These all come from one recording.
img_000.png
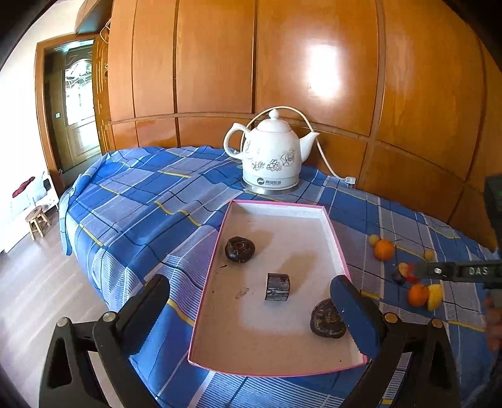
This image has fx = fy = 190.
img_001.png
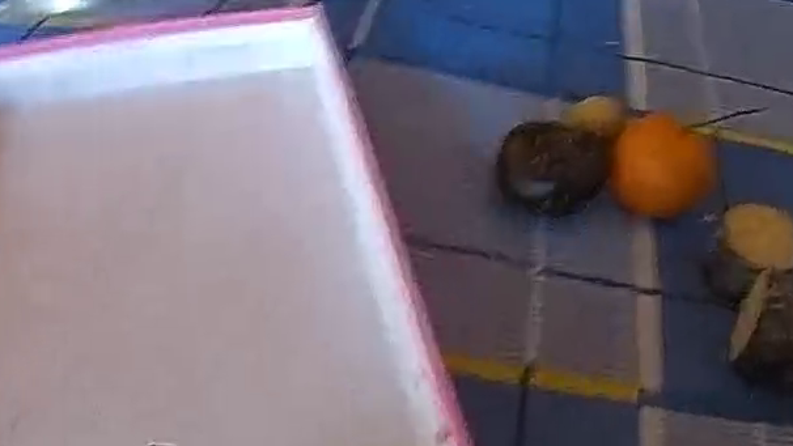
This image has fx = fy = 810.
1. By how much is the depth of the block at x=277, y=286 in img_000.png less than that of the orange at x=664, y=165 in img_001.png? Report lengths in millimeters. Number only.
84
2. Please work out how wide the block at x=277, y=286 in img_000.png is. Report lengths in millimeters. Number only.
28
